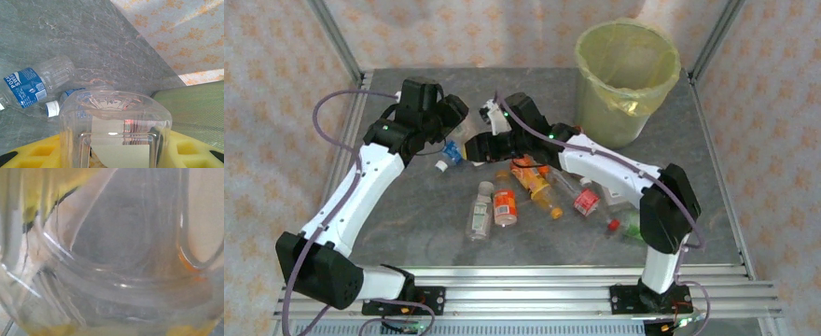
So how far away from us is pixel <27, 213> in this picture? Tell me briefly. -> The camera is 9.3 centimetres from pixel <27, 213>.
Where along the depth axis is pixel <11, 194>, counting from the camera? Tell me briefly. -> Close to 9.4 centimetres.
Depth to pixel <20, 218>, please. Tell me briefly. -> About 9.3 centimetres.
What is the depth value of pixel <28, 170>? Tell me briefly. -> Pixel <28, 170> sits about 9.3 centimetres away.
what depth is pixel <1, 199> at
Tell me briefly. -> Looks like 9.4 centimetres.
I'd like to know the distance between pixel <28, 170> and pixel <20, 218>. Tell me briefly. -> Around 1.9 centimetres.
